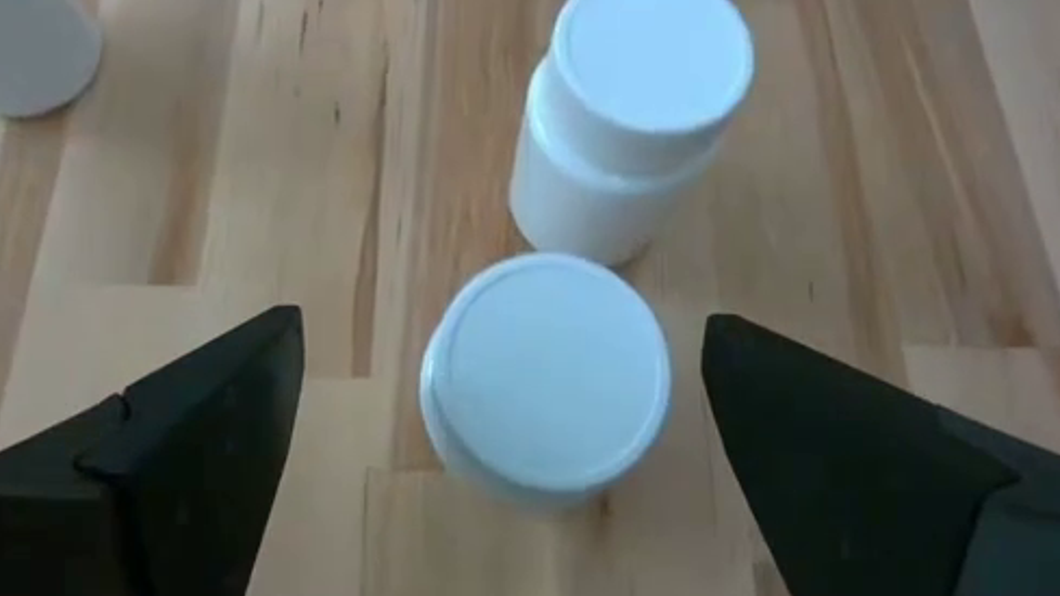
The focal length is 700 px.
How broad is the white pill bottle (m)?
0.035 m.
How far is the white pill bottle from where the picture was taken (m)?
0.103 m.
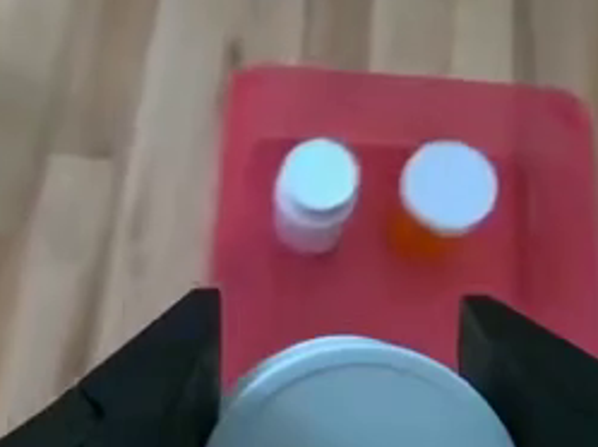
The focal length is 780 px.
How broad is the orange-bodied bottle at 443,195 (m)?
0.045 m.
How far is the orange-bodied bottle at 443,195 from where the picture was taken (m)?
0.370 m.
